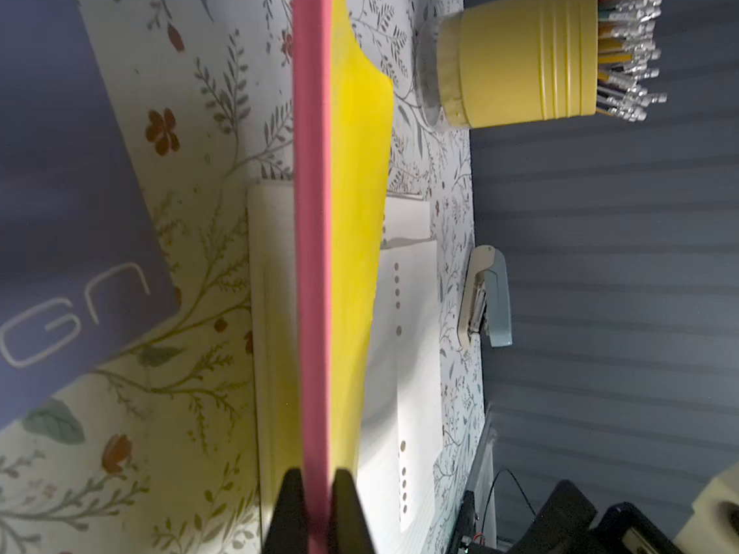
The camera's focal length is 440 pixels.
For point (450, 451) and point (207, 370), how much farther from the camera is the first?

Estimated 40.4 cm.

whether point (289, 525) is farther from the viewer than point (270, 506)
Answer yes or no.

no

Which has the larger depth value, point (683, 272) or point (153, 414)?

point (683, 272)

